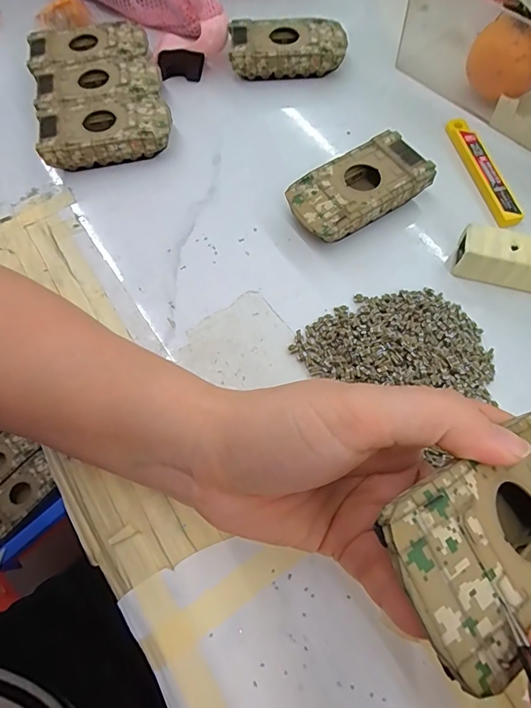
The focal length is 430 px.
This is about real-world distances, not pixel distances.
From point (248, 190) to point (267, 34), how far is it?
0.155 m

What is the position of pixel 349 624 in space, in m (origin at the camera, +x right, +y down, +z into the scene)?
(0.040, 0.130, 0.207)

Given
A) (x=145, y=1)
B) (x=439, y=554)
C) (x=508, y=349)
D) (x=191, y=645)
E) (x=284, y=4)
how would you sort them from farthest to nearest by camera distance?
(x=284, y=4)
(x=145, y=1)
(x=508, y=349)
(x=191, y=645)
(x=439, y=554)

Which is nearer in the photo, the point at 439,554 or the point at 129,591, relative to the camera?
the point at 439,554

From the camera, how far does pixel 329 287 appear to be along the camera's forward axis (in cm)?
28.4

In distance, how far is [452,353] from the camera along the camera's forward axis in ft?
0.848

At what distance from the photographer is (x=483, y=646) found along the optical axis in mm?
110

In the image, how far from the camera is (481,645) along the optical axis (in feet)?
0.360

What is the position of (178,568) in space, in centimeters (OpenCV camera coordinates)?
(-4.3, 10.8, 21.6)

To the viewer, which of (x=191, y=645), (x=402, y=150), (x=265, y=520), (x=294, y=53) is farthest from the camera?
(x=294, y=53)

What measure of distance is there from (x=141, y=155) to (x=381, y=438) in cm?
29.7

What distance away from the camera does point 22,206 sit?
32.5 centimetres

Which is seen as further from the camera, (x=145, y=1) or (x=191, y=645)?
(x=145, y=1)

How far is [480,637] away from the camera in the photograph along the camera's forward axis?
4.35 inches

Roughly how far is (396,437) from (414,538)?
32mm

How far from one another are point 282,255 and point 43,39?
0.940 ft

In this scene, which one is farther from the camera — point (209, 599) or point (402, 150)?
point (402, 150)

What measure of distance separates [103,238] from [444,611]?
0.975 feet

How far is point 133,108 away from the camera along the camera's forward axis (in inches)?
12.93

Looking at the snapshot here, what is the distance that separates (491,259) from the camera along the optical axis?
264mm

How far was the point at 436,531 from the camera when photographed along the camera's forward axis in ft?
0.392

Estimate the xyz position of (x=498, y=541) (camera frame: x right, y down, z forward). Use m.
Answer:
(0.069, 0.055, 0.127)

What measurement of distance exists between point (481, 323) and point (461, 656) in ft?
0.679
